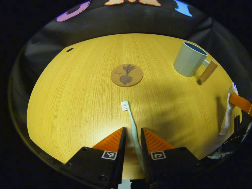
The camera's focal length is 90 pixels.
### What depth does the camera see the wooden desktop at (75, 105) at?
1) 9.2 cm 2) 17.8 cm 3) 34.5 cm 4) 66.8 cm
2

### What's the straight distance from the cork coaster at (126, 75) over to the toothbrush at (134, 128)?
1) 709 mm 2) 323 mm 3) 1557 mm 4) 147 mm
4

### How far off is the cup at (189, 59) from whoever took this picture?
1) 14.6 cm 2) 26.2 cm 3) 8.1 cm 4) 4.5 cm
1

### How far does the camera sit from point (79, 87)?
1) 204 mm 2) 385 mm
1

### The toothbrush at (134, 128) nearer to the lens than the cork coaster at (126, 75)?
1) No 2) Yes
2

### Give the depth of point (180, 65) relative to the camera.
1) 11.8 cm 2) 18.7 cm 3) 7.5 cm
2

